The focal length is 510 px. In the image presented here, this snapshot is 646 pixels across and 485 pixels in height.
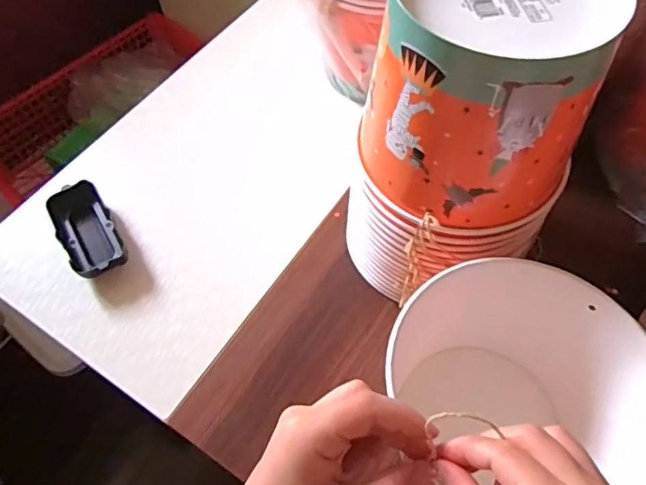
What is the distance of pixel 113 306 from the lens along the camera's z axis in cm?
48.3

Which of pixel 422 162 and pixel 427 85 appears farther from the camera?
pixel 422 162

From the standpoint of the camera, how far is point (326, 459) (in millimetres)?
247

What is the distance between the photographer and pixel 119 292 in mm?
489

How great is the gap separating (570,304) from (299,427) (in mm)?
213

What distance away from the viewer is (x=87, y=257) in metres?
0.503

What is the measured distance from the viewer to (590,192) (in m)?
0.554

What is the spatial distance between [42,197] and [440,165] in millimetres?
428

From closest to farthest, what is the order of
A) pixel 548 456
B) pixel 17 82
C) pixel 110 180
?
1. pixel 548 456
2. pixel 110 180
3. pixel 17 82

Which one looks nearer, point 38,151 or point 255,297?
point 255,297

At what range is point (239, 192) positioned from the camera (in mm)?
597

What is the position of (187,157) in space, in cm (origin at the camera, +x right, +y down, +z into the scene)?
(-16.2, -10.2, 61.0)

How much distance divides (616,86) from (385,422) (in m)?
0.385

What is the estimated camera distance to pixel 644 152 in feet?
1.582

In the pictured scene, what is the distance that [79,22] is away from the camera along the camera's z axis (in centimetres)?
104.9

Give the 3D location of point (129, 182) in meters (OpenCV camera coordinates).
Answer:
(-0.213, -0.066, 0.561)

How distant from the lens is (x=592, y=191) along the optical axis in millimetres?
550

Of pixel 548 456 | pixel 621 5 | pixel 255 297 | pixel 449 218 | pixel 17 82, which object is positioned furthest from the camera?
pixel 17 82

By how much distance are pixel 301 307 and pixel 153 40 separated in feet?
2.821

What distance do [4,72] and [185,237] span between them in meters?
0.752

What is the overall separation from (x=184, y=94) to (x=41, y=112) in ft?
1.777

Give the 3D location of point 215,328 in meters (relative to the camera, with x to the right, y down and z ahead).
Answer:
(-0.099, 0.079, 0.467)

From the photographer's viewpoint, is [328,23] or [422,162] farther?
[328,23]
